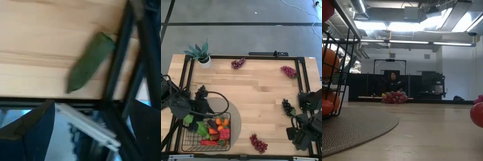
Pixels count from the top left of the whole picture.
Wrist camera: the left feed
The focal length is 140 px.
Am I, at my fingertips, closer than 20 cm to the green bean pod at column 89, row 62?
yes
